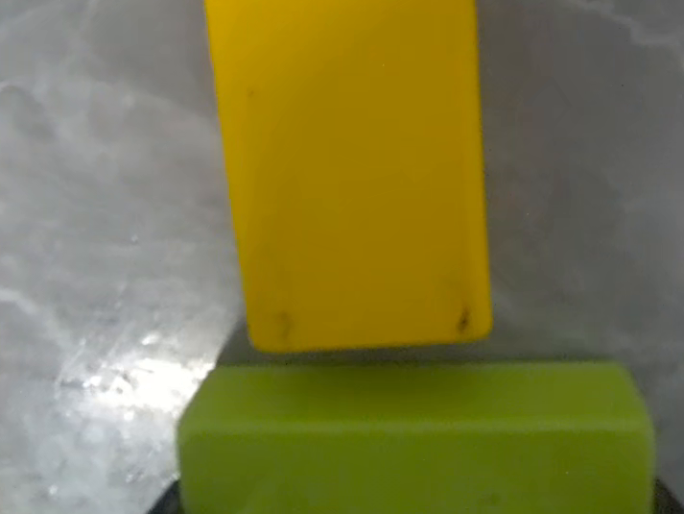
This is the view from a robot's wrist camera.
Does the spot at (67, 495) sit beyond the 6 cm mark from the camera?
a) Yes
b) No
=> a)
Give me the direct distance from the spot at (67, 495) to the spot at (38, 101).
a) 0.7 cm
b) 5.8 cm
c) 1.4 cm
d) 2.8 cm
=> b)
Work out how far the spot at (38, 101) is from the camera's viewpoint.
a) 19.5 cm
b) 8.9 cm
=> b)
From where this photo was taken, how far away is the spot at (179, 322)?
a) 9.9 cm
b) 23.1 cm
c) 15.1 cm
=> a)
how far apart the spot at (119, 409) and the spot at (555, 462)
a) 1.4 cm
b) 3.0 cm
c) 0.7 cm
d) 6.4 cm
=> d)
how far is it the spot at (80, 449) to the spot at (439, 190)
a) 14.2 cm
b) 7.0 cm
=> b)
